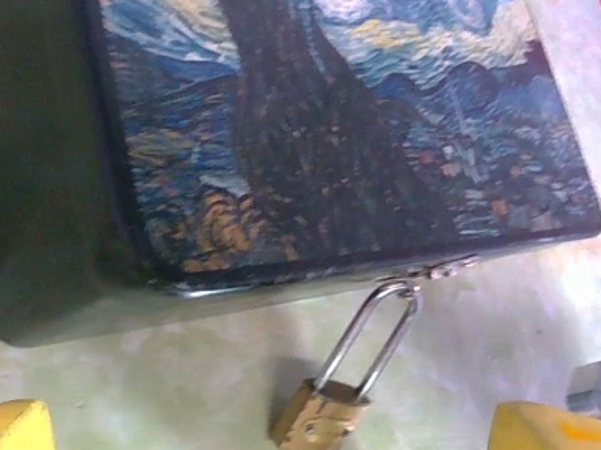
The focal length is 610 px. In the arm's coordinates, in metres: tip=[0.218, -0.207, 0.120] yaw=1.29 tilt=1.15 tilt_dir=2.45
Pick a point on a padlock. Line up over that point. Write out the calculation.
Padlock: pixel (327, 407)
Where the gripper would land: (12, 441)
Gap right in the image ≈ 0.097 m
Gap up in the image ≈ 0.019 m
Image right, in the arm's axes = (cos(yaw), sin(yaw)) = (cos(1.29), sin(1.29)) = (0.277, 0.961)
Image up, in the arm's axes = (-sin(yaw), cos(yaw)) = (-0.961, 0.277)
Move = gap right · image right + gap up · image up = 0.097 · (0.277, 0.961) + 0.019 · (-0.961, 0.277) = (0.009, 0.098) m
Goal = tip + move = (0.218, -0.207) + (0.009, 0.098) = (0.227, -0.109) m
Distance to move = √(0.009² + 0.098²) = 0.098 m
Already lined up (within 0.02 m)? 0.098 ≥ 0.02, so no
